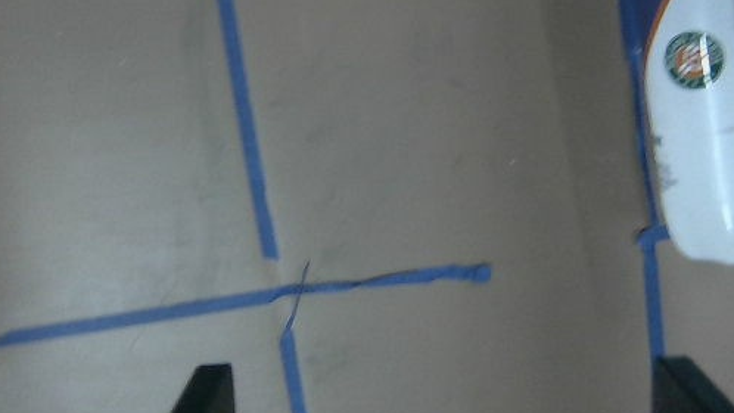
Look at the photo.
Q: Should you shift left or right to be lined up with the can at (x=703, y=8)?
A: Right
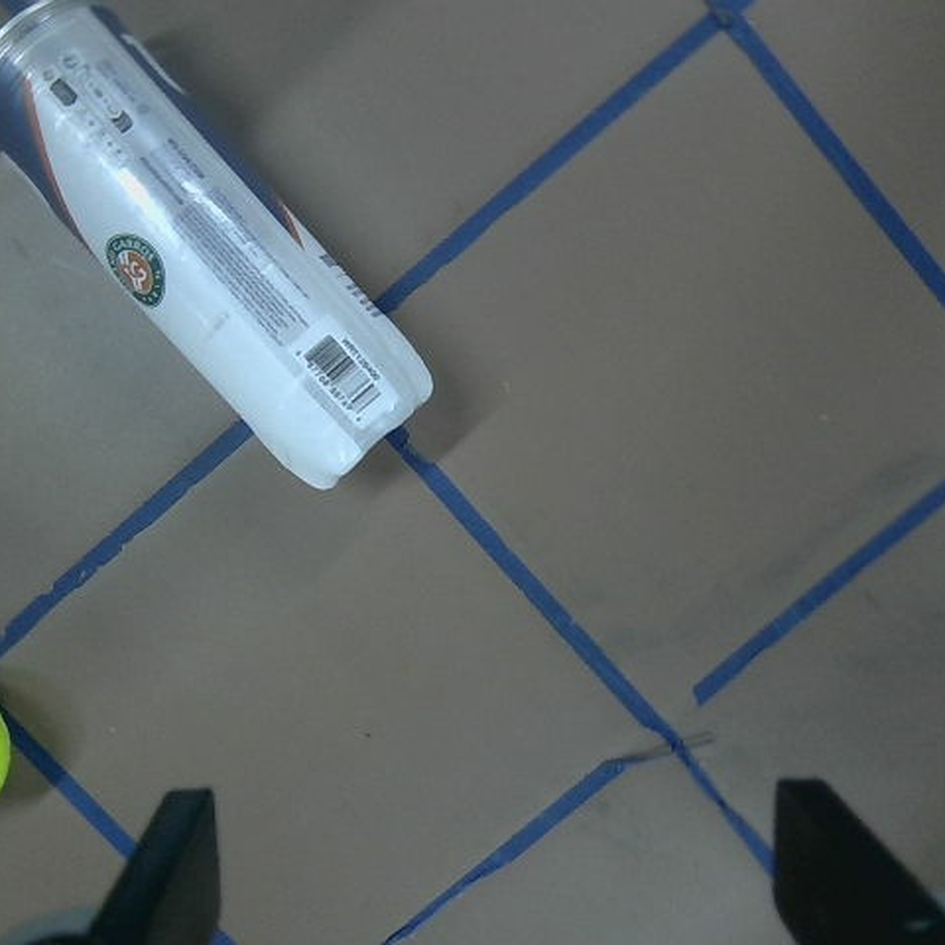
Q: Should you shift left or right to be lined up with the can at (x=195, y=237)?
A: Left
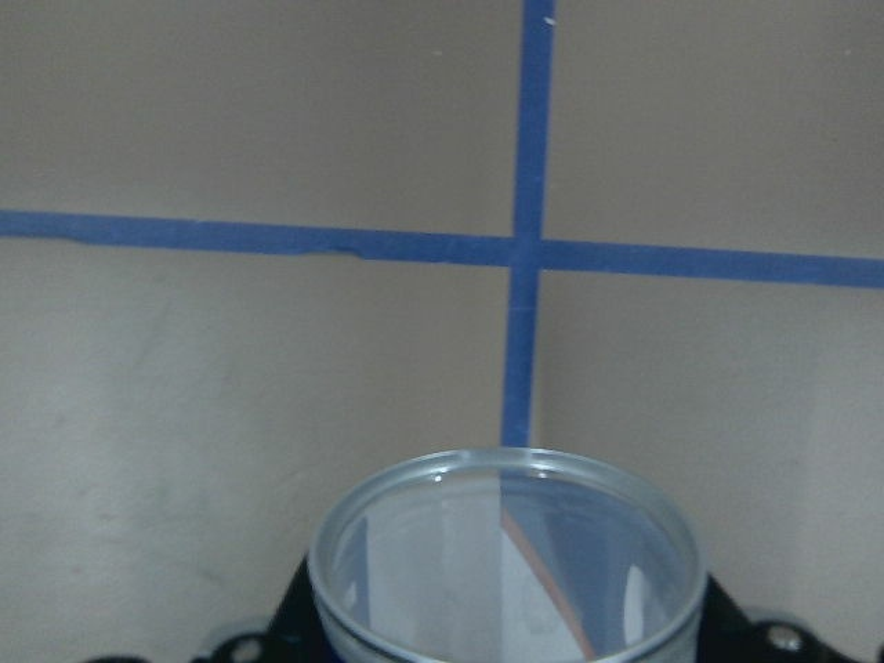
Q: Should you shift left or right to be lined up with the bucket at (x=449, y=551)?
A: Left
